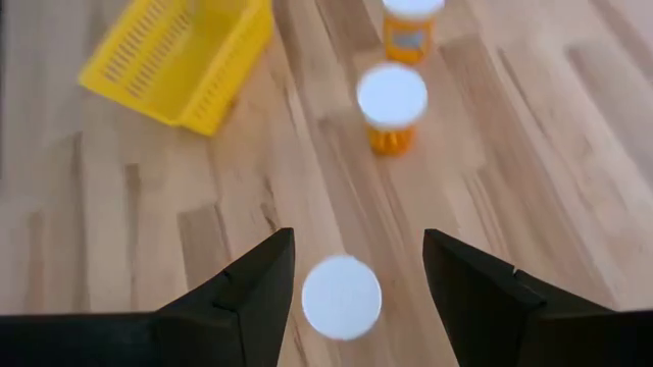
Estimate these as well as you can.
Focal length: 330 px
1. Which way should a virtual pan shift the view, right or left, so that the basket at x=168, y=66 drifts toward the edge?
right
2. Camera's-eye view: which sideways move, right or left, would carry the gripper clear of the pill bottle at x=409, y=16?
left
